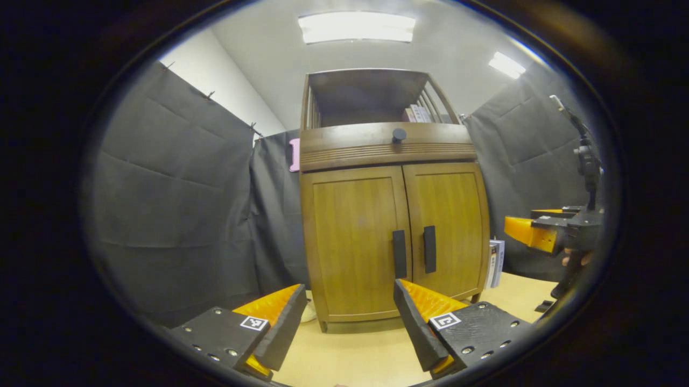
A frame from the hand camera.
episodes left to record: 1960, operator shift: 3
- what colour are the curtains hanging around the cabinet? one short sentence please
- the curtains are dark grey.
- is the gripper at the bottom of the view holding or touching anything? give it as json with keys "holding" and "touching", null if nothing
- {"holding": null, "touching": null}
- how far away is the black knob at (399, 134) from the camera in this shot
Answer in centimetres.
- The estimated depth of the black knob at (399, 134) from the camera is 41.0 cm.
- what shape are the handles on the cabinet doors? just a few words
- long upright rectangular bars
- How far apart are the point at (362, 187) and the wooden shoe cabinet at (393, 236) in real space, point to point (centimetres)?
- The distance separating the point at (362, 187) and the wooden shoe cabinet at (393, 236) is roughly 15.5 cm.
- For this image, determine the depth of the wooden shoe cabinet at (393, 236). Answer in centimetres.
- The estimated depth of the wooden shoe cabinet at (393, 236) from the camera is 38.6 cm.
- Give me the depth of the point at (363, 136). Answer in centimetres.
- The distance between the lens and the point at (363, 136) is 44.1 cm.
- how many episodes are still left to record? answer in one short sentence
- there are 1960 episodes left to record.
